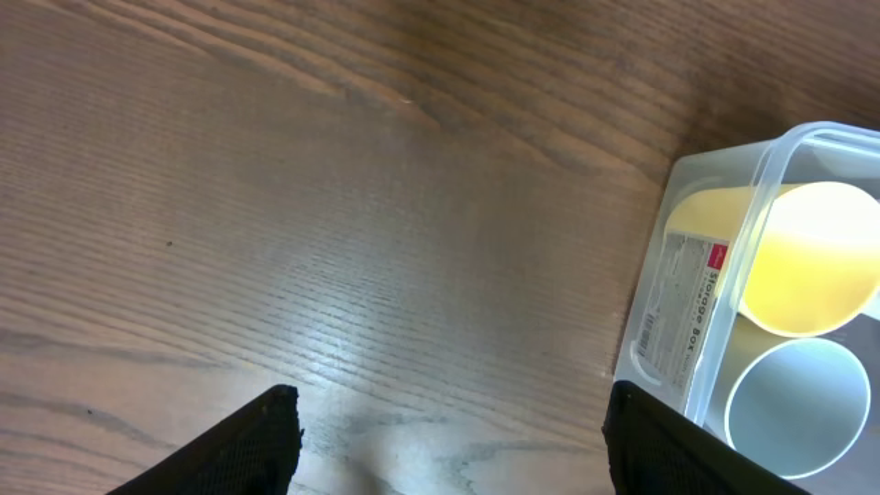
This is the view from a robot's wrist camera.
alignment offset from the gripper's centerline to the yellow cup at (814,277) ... 7.5 in to the right, 1.6 in down
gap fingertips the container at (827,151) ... 8.6 in
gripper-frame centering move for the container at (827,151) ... 6.9 in to the right, 0.9 in up
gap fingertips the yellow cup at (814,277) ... 9.1 in
